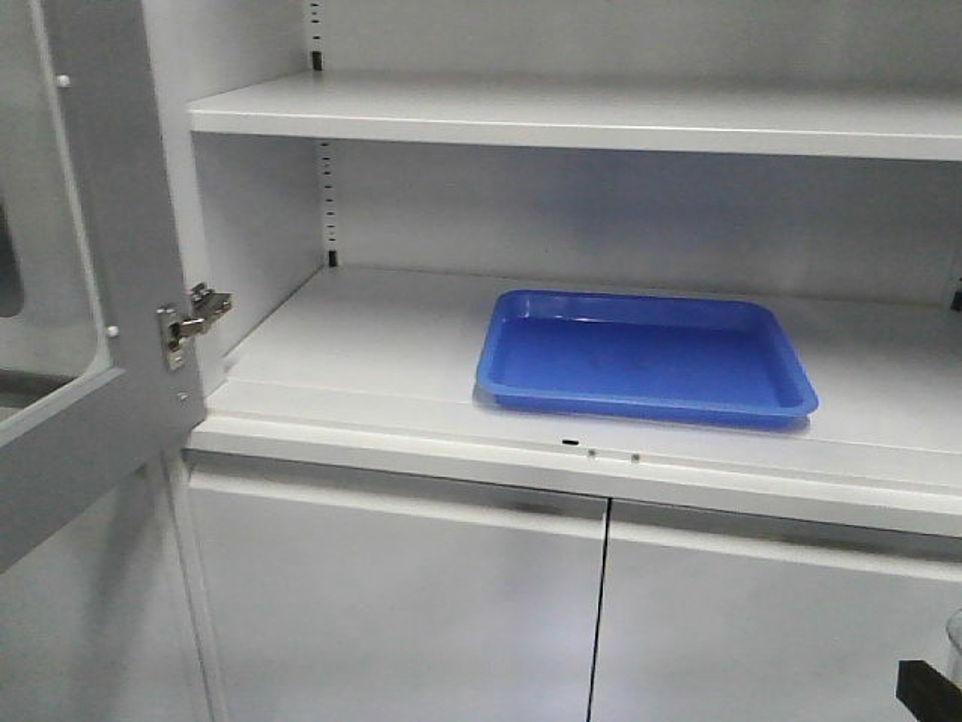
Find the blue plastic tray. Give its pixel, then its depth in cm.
(737, 357), 84.1 cm
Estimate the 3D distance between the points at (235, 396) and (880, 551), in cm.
63.7
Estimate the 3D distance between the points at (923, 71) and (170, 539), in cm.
102.7
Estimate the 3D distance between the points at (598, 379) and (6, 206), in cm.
103.5
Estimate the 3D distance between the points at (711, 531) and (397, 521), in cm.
30.7
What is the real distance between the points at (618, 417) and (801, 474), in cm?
17.3
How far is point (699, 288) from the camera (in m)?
1.04
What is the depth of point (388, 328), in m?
0.92
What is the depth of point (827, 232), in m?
0.98
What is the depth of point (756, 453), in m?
0.68
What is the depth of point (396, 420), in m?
0.74
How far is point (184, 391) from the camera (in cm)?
70.0
